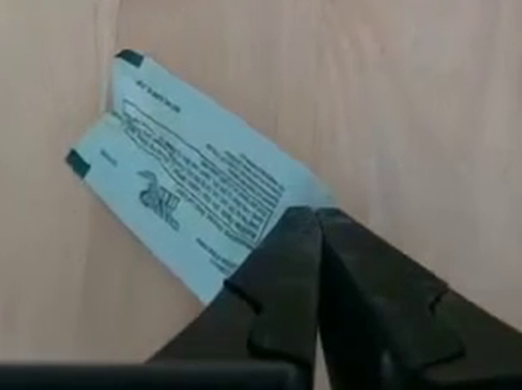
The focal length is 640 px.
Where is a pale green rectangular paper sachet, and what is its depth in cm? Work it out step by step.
Pixel: (195, 180)
Endpoints: (130, 229), (237, 117)
Size in the image = sqrt((237 - 130)^2 + (229 - 117)^2) = 155 px
True size ≈ 3.3 cm
Distance = focal length * true size / size in the image = 640 * 3.3 / 155 = 13.6 cm
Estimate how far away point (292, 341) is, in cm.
6.2
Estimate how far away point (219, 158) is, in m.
0.135
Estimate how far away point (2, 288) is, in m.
0.141
